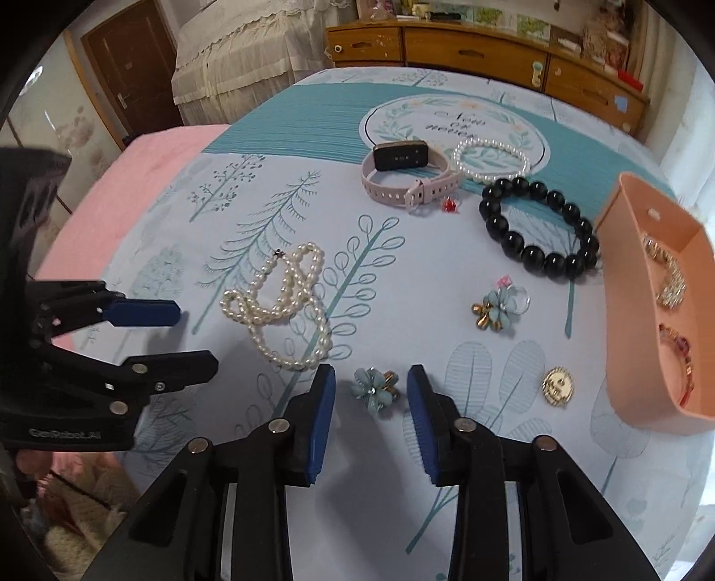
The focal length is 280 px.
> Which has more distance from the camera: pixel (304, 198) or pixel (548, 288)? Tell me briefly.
Probably pixel (304, 198).
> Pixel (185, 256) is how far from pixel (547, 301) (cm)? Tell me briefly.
Estimated: 27.1 cm.
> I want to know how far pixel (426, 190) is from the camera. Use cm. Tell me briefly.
Close to 16.7 cm.
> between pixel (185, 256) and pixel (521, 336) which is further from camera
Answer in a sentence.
I think pixel (185, 256).
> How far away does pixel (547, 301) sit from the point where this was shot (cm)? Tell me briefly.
Approximately 13.7 cm.
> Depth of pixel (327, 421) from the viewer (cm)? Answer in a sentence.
The depth is 9.7 cm.
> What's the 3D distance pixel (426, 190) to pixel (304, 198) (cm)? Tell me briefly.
9.5 cm or so.
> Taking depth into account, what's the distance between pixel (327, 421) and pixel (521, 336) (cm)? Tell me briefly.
roughly 10.6 cm
